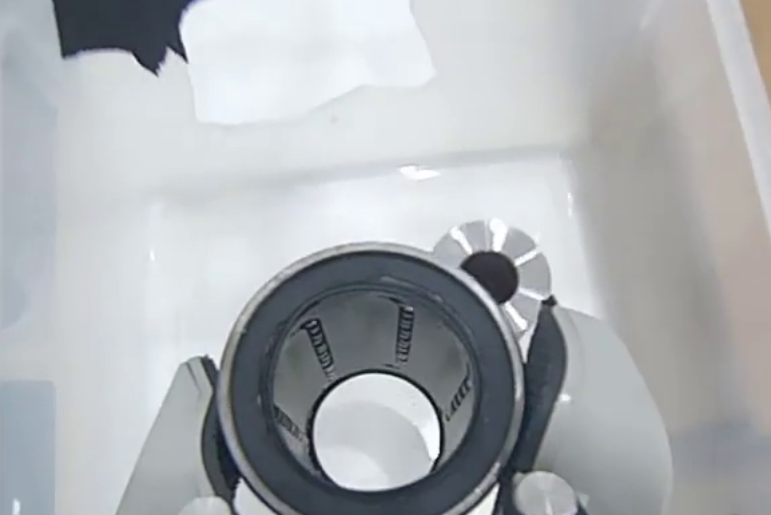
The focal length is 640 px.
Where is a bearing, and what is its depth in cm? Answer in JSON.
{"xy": [278, 483], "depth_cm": 10.2}
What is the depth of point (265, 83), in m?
0.203
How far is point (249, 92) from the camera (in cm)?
20.7
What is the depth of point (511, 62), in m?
0.206
